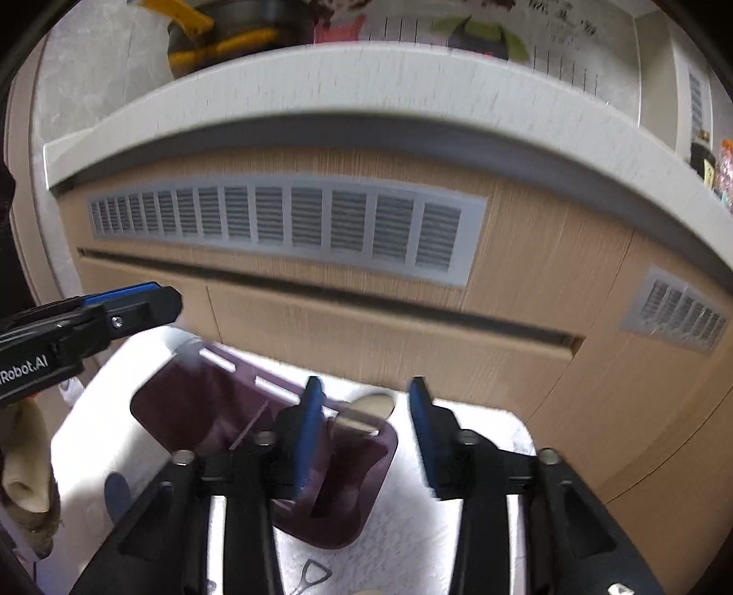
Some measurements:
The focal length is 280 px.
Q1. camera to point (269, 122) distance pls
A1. about 7.4 in

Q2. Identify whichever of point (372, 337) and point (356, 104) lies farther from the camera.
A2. point (372, 337)

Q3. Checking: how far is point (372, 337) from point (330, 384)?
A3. about 3.5 in

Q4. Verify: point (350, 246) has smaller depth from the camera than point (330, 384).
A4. yes

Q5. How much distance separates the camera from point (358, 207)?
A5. about 8.6 in

